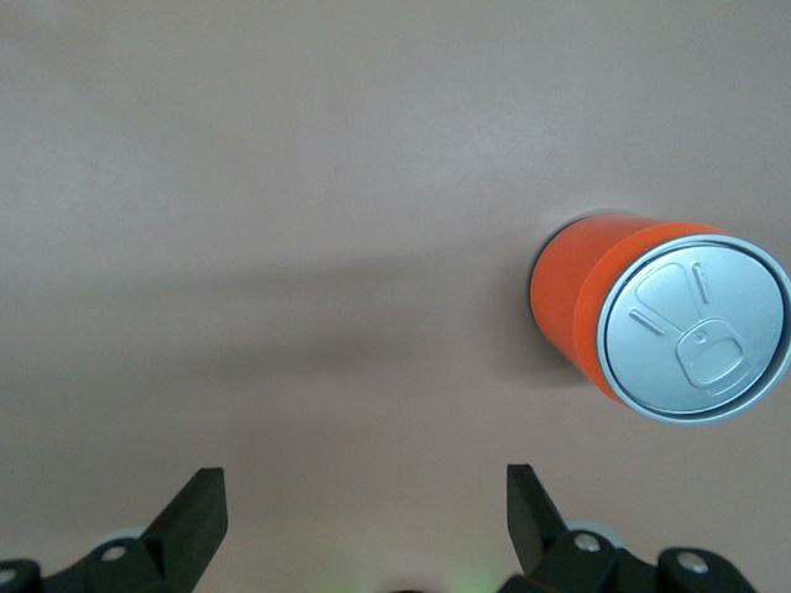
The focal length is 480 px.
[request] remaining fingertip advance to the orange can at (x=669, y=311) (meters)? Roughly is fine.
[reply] 0.23
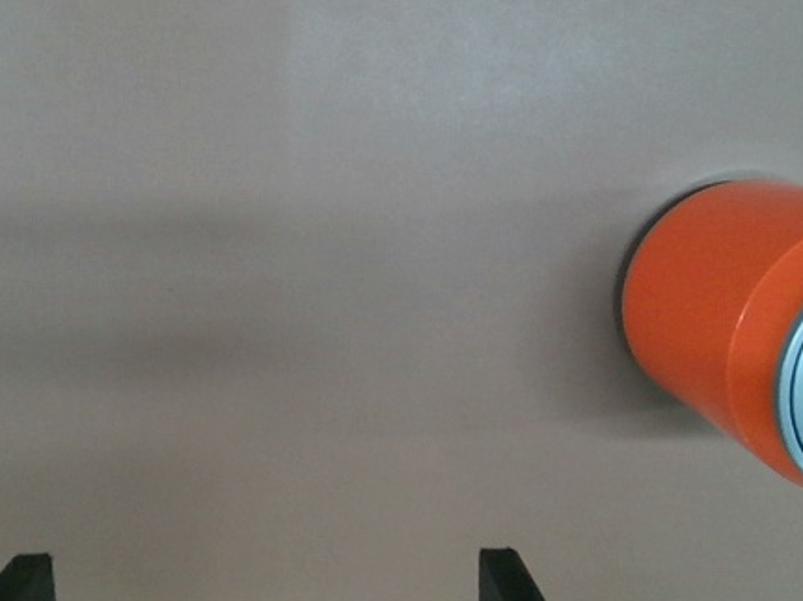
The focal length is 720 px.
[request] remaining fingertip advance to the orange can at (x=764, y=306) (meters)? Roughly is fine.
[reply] 0.24
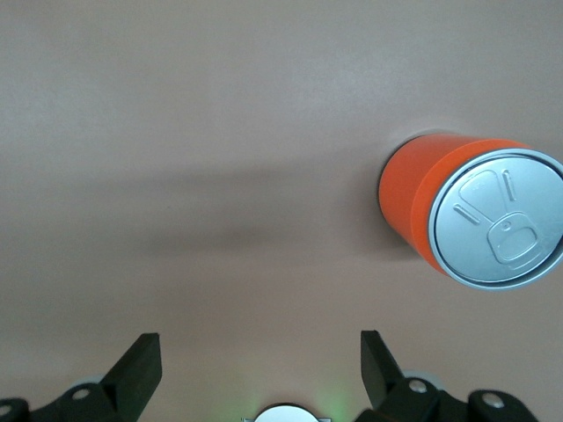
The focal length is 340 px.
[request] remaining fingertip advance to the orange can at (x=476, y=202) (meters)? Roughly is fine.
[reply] 0.21
